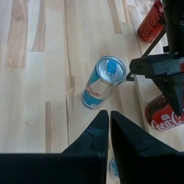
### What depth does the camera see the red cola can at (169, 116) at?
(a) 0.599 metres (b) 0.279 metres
b

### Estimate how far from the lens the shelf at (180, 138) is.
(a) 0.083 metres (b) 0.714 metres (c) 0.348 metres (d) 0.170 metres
c

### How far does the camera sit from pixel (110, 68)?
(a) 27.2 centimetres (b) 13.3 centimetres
a

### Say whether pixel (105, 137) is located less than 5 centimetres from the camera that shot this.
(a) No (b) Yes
a

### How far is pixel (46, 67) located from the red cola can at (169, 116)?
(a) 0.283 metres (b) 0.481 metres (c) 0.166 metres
a

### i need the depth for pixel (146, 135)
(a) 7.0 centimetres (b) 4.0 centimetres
a

